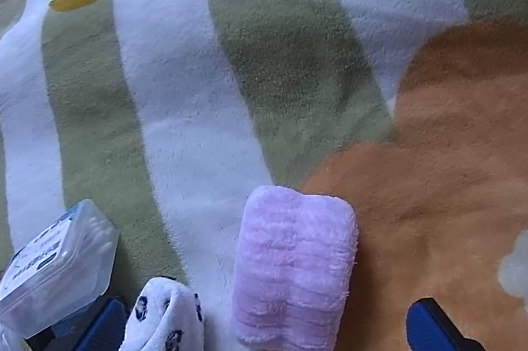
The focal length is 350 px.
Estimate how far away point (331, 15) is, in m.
0.169
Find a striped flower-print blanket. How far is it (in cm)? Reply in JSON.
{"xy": [395, 22], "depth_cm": 16.1}
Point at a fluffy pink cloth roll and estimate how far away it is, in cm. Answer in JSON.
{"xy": [296, 243], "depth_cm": 14.5}
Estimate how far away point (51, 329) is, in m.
0.171
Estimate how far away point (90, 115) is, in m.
0.214
